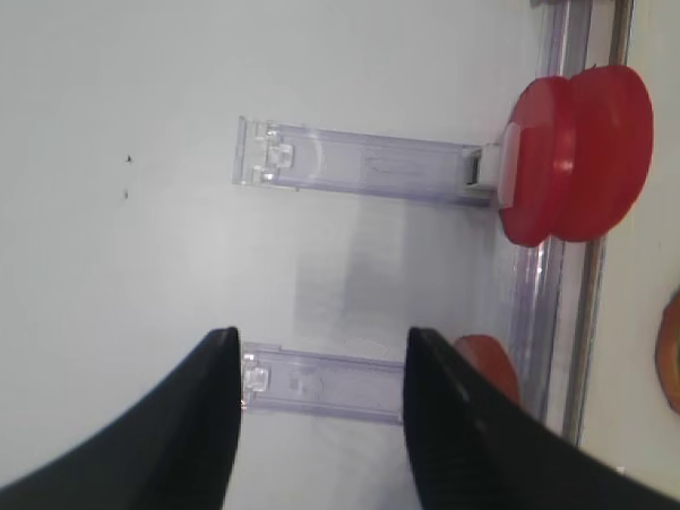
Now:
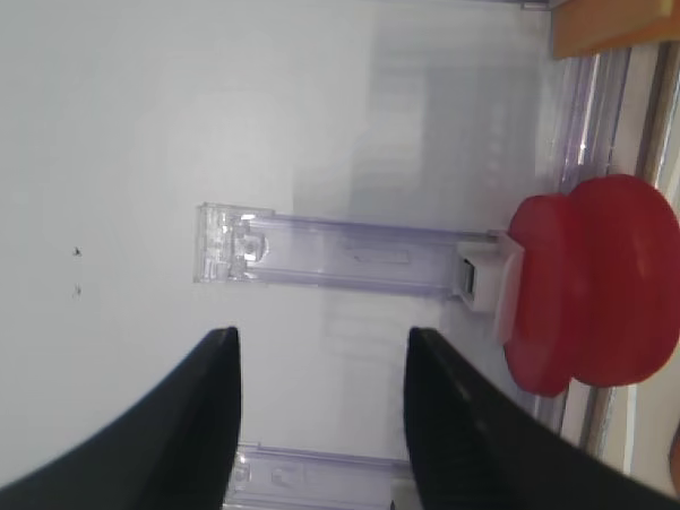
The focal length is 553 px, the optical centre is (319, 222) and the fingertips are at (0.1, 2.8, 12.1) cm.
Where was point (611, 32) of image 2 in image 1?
out of view
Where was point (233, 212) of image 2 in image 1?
[270, 123]
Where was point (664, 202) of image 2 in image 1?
[636, 74]
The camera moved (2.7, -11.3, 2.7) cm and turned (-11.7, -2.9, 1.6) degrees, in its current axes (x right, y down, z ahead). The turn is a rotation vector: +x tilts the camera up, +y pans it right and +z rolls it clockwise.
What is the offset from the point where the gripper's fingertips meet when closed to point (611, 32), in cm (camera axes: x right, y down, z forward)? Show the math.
Same point in image 1: out of view, so can't triangulate
Depth ≈ 19.3 cm
Right of the camera = (x - centre x) · depth / focal length = (611 - 319) · 19.3 / 553 = 10.2 cm
Down from the camera = (y - centre y) · depth / focal length = (32 - 222) · 19.3 / 553 = -6.6 cm
From the fingertips = (right, down, depth) - fingertips = (10.2, -6.6, 19.3) - (0.1, 2.8, 12.1) = (10.1, -9.4, 7.2) cm
Would closing now pinch that exact spot? no
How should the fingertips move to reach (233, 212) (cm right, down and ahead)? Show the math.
Same point in image 1: (270, 123)
Lens distortion: small
With the camera's turn undone = (270, 123) rotated by (11.7, 2.9, -1.6) degrees = (292, 2)
Parallax in y = 2 - 212 = -210 px
Pixels from centre = 2 - 222 = -220 px
Depth = (focal length · move down - pixels from centre · move ahead) / parallax = (553 · (-11.3) - (-220) · 2.7) / (-210) = (-6248.9 - (-594)) / (-210) = -5654.9 / (-210) = 26.9 cm
Right of the camera = (x - centre x) · depth / focal length = (233 - 319) · 26.9 / 553 = -4.2 cm
Down from the camera = (y - centre y) · depth / focal length = (212 - 222) · 26.9 / 553 = -0.5 cm
From the fingertips = (right, down, depth) - fingertips = (-4.2, -0.5, 26.9) - (0.1, 2.8, 12.1) = (-4.3, -3.3, 14.8) cm
Would closing now pinch that exact spot? no
